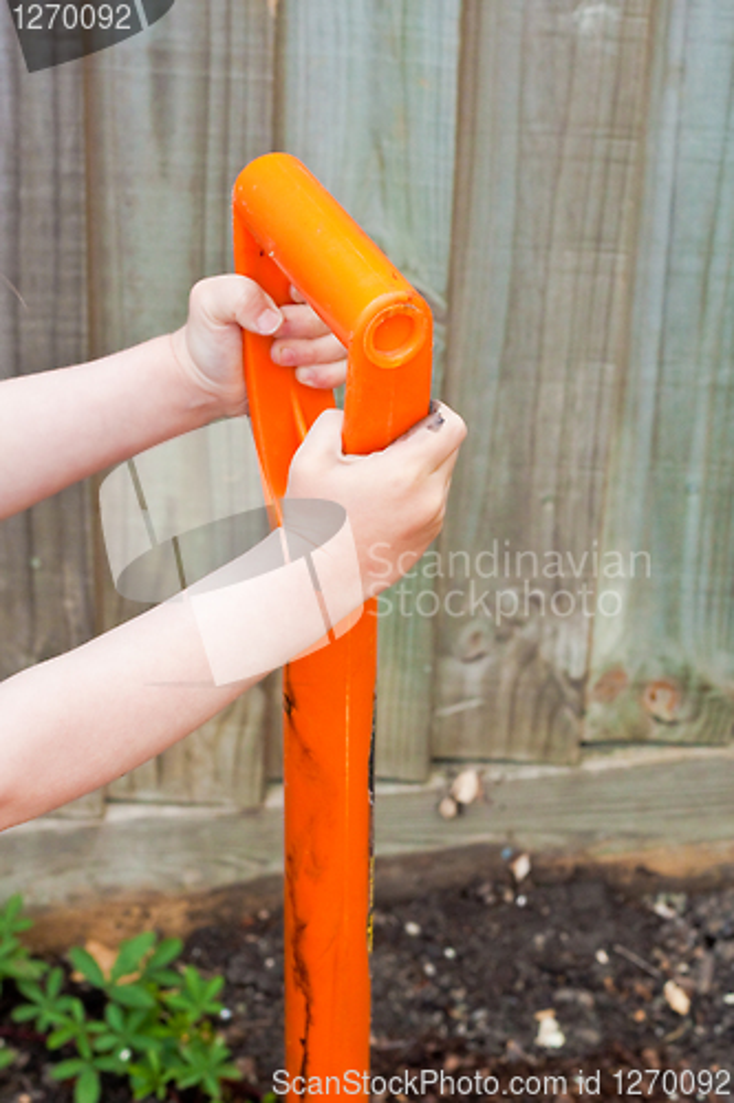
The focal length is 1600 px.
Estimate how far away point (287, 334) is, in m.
0.766
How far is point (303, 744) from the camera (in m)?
0.764
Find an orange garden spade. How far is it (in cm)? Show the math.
Location: (347, 665)
Edge pixels: (287, 155), (333, 1088)
Size in pixels = √((333 − 287)² + (1088 − 155)²) = 934 px
Real size ≈ 44.0 cm
Distance = focal length × real size / size in pixels = 1600 × 44.0 / 934 = 75.4 cm
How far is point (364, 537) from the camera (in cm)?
67.1
